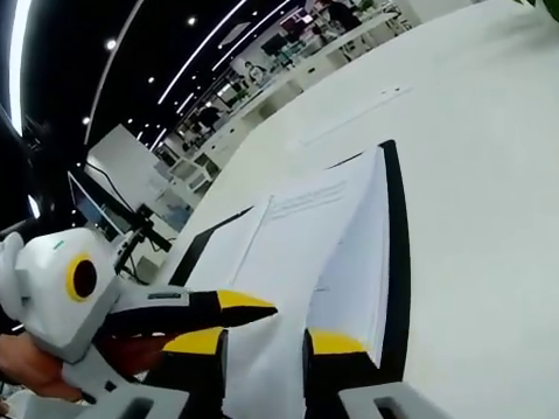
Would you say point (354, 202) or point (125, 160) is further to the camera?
point (125, 160)

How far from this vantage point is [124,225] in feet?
2.15

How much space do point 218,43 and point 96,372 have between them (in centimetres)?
664.6

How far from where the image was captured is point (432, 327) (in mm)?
115

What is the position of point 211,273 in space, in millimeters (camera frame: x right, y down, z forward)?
(-104, 99, 364)

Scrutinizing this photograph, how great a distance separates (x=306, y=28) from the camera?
4008 mm

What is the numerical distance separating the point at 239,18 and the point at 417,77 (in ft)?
20.62

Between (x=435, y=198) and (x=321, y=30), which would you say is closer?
(x=435, y=198)

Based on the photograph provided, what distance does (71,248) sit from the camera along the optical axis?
100 millimetres

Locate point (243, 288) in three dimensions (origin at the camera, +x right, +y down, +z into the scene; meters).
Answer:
(-0.040, 0.089, 0.267)

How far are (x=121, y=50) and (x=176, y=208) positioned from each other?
9.670 ft

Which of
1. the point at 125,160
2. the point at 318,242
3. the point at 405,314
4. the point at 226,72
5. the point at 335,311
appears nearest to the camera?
the point at 405,314

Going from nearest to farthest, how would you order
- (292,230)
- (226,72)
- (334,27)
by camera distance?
1. (292,230)
2. (334,27)
3. (226,72)

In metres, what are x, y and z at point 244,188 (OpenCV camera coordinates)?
(-0.081, -0.049, 0.568)

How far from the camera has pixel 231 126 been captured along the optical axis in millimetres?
2785

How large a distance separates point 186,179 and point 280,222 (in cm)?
337.9

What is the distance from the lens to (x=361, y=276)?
0.565 ft

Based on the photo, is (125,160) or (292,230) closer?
(292,230)

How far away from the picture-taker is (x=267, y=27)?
4.96 m

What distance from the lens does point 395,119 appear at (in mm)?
313

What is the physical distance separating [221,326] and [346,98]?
543 mm

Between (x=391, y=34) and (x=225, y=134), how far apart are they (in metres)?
3.72

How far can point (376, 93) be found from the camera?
42.7cm
